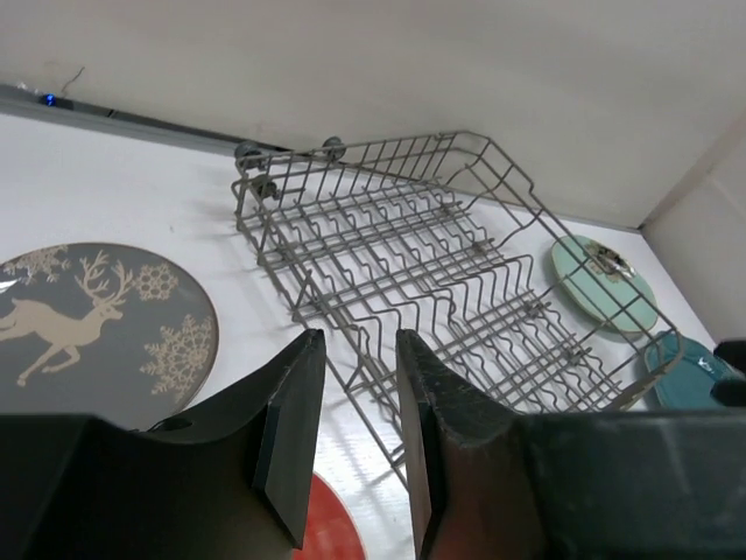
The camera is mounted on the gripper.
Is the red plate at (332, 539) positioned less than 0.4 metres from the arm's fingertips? yes
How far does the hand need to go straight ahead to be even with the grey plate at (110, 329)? 0.15 metres
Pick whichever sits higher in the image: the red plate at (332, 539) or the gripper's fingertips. the gripper's fingertips
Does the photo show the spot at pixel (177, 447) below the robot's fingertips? yes
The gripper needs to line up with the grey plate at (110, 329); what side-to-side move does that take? left 0.24 metres
